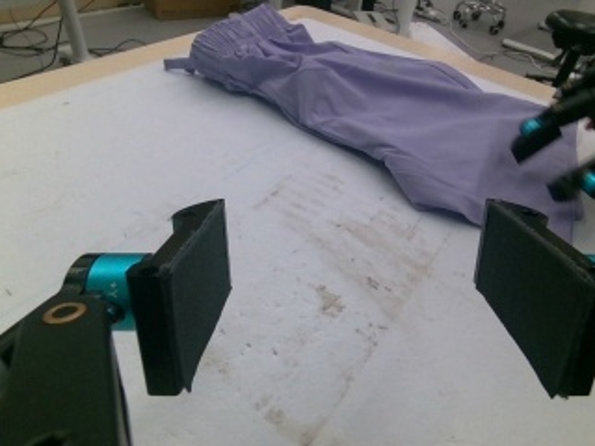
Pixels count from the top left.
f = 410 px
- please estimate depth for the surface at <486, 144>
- ~14 inches.
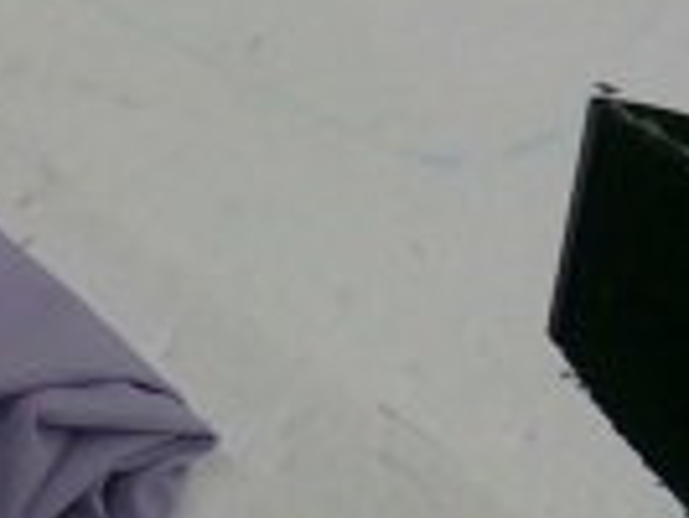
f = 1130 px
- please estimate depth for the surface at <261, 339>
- ~9 inches.
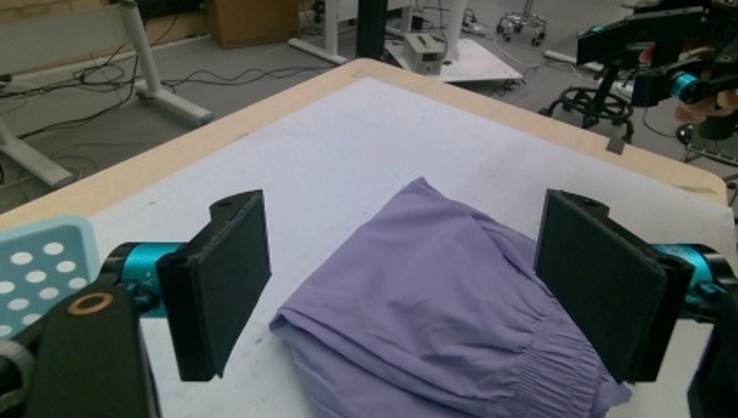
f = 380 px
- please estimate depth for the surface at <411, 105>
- ~22 inches.
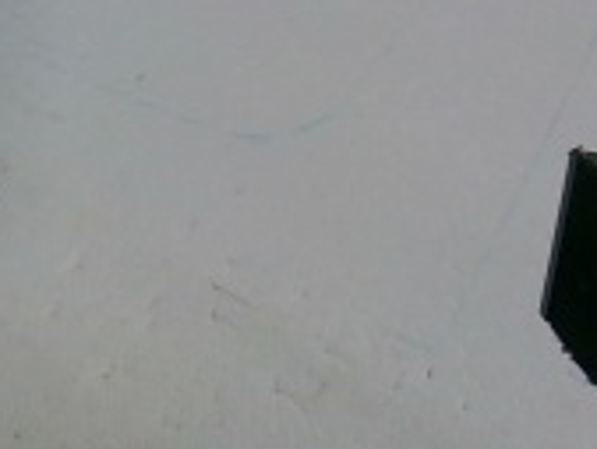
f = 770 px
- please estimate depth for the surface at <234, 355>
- ~8 inches.
